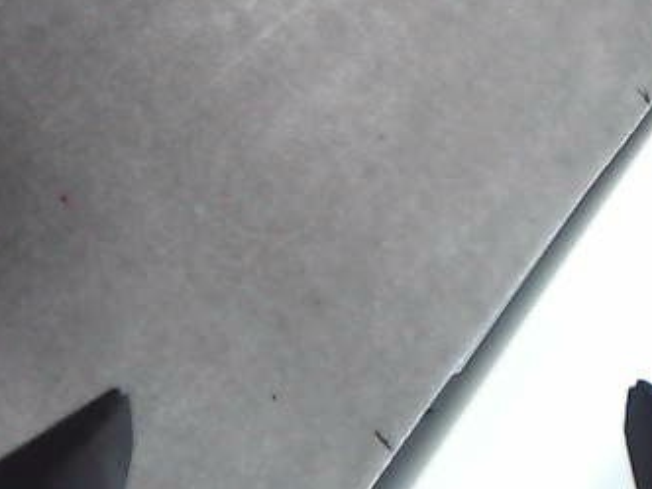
[request] Which is further into the scene, the spot at pixel x=409, y=110 or the spot at pixel x=97, y=167?
[reply] the spot at pixel x=409, y=110
[request] How far away does the spot at pixel x=582, y=434 sit from the point where this was shot? Report lengths in cm. No need to be exact. Write numbers in words.
[reply] thirty-seven centimetres
[request] At what distance from the camera does the spot at pixel x=325, y=387 appear? Report lengths in cm. No need to be exact. Write numbers in words.
[reply] thirty-two centimetres
[request] Estimate depth: the spot at pixel x=360, y=372. Report lengths in cm. No need to be exact. Write numbers in words.
[reply] thirty-three centimetres
[request] What depth does the camera see the spot at pixel x=387, y=222 at? Report lengths in cm. No need to be exact. Write numbers in words.
[reply] thirty-five centimetres
[request] Give me the range from the camera to the spot at pixel x=63, y=356. Report lengths in cm. No need to be exact. Write numbers in words.
[reply] twenty-nine centimetres
[request] In the actual world, the spot at pixel x=97, y=167 is how far from the spot at pixel x=582, y=434? Report lengths in cm. No need to be exact. Write numbers in words.
[reply] twenty-two centimetres
